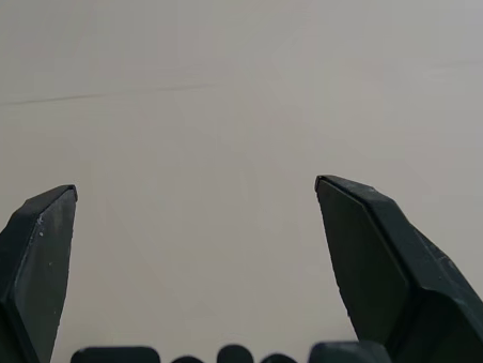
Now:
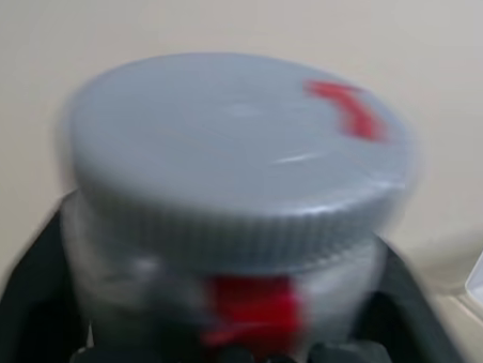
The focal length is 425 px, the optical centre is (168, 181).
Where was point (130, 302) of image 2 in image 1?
out of view
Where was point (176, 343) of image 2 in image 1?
moved
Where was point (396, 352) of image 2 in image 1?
on the gripper
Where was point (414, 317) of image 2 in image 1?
on the gripper
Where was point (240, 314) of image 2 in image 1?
out of view
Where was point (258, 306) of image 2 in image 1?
out of view
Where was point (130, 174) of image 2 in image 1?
out of view
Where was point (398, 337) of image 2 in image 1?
on the gripper
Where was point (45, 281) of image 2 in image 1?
on the gripper
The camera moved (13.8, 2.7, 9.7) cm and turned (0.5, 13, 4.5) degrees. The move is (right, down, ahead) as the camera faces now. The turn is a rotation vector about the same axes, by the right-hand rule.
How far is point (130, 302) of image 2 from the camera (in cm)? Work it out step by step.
Match in image 1: out of view, so can't triangulate
Depth by eye ~ 7.1 cm
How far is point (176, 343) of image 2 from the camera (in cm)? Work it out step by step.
Match in image 1: it moved, so can't triangulate
Depth by eye ~ 6.9 cm
